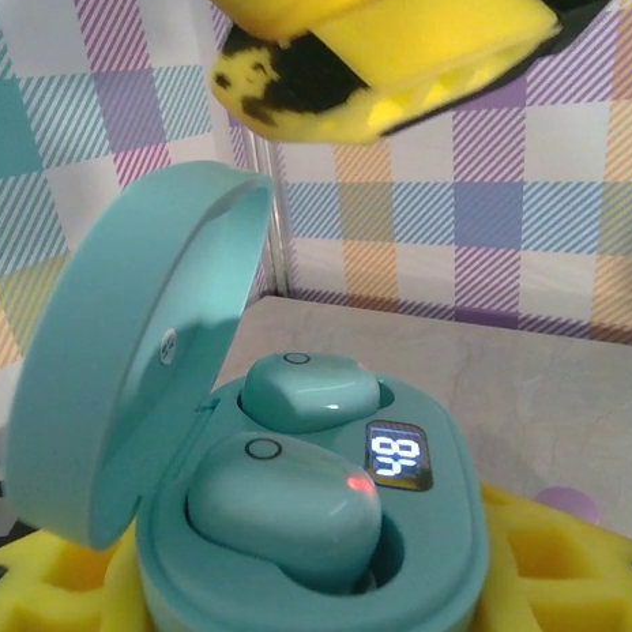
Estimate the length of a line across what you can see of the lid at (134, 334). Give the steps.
Physical size: about 5.1 cm
Edge pixels: (52, 530), (207, 162)
Size in pixels = sqrt((207 - 52)^2 + (530 - 162)^2) = 399 px
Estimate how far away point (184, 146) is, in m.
0.712
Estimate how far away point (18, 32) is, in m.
0.513
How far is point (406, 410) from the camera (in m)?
0.085
